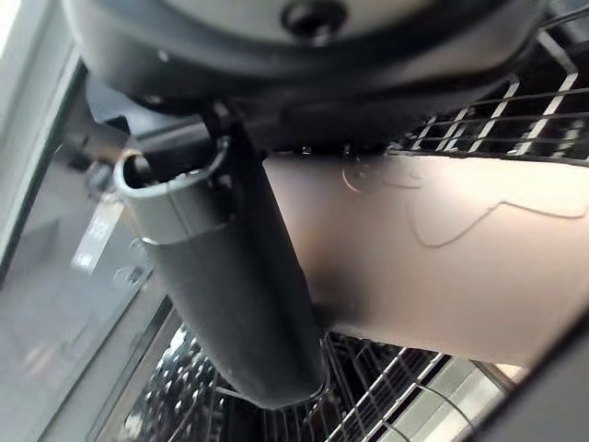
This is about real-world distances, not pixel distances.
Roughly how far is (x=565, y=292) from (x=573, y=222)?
2.0 centimetres

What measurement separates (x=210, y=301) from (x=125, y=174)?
31 millimetres

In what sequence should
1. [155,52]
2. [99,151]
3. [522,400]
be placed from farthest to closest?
[99,151]
[522,400]
[155,52]

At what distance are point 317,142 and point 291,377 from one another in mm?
63

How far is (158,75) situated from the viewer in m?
0.047

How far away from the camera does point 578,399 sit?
2.99 inches

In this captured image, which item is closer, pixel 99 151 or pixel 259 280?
pixel 259 280

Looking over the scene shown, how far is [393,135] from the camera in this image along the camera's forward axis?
0.066 meters

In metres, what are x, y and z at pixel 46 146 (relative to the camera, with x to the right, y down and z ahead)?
(-0.111, -0.038, 0.124)

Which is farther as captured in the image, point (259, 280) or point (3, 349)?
point (3, 349)

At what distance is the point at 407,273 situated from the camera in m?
0.087

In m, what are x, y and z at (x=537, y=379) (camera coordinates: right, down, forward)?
(0.072, 0.043, 0.080)

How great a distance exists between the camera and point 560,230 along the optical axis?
0.257ft

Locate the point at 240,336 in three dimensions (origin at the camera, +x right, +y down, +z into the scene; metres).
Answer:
(-0.013, 0.025, 0.066)

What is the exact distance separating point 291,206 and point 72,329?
162 mm

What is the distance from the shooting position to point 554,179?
80mm

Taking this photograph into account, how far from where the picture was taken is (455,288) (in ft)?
0.277

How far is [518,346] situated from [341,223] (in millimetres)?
65

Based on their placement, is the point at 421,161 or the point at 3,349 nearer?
the point at 421,161

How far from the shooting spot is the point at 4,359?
0.157 metres

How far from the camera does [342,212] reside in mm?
91

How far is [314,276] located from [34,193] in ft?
0.454

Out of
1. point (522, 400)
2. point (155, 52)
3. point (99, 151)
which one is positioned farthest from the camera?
point (99, 151)
